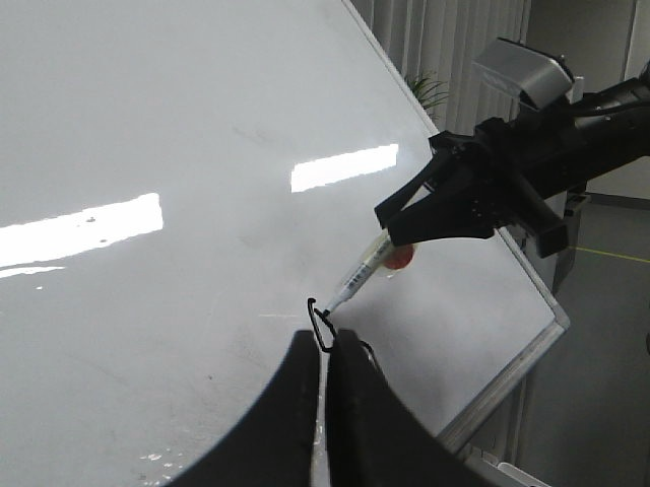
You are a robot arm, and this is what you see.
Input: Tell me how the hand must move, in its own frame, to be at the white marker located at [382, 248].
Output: 4.6 cm right / 7.7 cm down / 24.5 cm forward
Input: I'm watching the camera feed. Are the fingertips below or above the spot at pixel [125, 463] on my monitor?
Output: above
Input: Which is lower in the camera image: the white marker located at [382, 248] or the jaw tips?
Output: the jaw tips
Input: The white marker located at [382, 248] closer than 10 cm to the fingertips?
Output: no
